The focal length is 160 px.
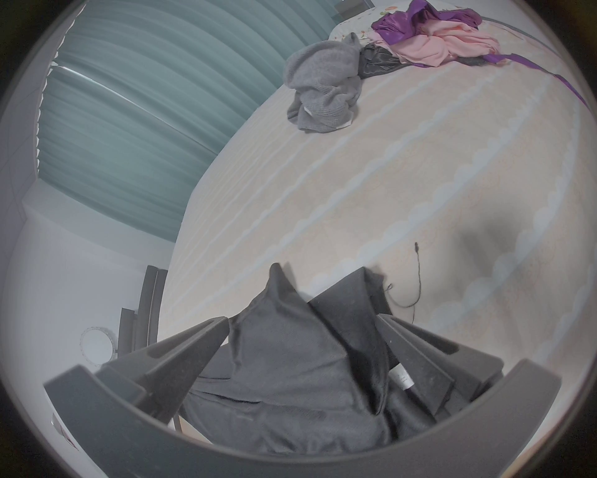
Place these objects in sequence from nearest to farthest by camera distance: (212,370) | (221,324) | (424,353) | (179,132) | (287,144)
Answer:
(424,353)
(221,324)
(212,370)
(287,144)
(179,132)

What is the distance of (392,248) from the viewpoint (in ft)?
0.40

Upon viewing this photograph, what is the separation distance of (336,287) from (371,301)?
33 millimetres

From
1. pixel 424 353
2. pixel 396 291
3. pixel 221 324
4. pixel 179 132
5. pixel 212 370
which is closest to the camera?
pixel 424 353

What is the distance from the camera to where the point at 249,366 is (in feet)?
0.51

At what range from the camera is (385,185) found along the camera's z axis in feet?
0.47

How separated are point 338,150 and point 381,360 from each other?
0.24 metres

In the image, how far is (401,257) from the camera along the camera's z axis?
0.379 ft

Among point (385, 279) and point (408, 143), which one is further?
point (408, 143)

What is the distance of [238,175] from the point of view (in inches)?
17.59

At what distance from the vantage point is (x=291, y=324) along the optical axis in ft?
0.48

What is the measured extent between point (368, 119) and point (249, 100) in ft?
4.39

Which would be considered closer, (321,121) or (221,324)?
(221,324)

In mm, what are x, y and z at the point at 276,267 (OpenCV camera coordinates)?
(-26, 34, 192)

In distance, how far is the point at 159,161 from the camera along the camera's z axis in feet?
3.86

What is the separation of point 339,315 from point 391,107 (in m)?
0.27

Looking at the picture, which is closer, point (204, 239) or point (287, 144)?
point (287, 144)

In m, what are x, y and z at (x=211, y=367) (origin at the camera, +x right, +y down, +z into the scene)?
(-0.145, 0.215, 0.205)

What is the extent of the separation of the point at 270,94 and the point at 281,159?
1236 mm

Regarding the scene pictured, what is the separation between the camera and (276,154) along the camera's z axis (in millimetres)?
328

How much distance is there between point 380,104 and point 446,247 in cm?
23.1

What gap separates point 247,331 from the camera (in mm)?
181

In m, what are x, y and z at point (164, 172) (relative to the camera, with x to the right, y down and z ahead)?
(-1.370, -0.675, 1.282)
